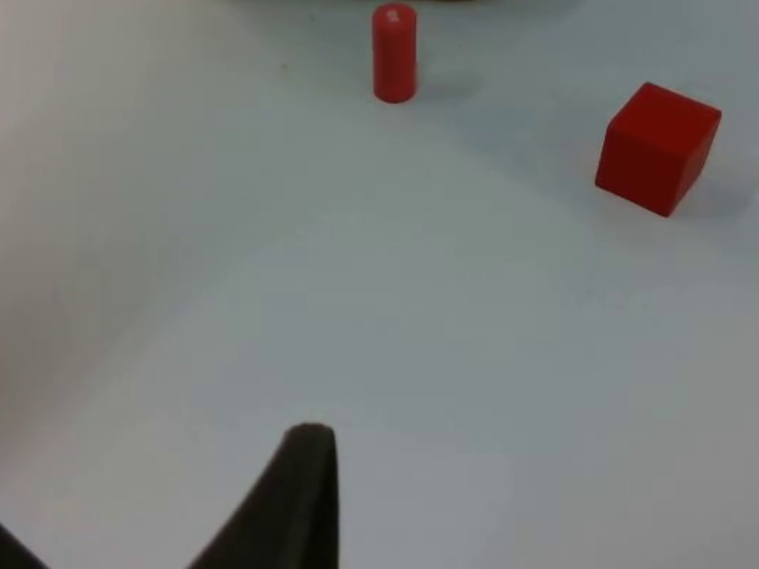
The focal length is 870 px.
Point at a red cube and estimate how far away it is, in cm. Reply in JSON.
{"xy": [658, 137], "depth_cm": 49.2}
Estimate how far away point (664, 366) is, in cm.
45.5
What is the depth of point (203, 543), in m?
0.402
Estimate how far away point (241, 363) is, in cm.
46.4
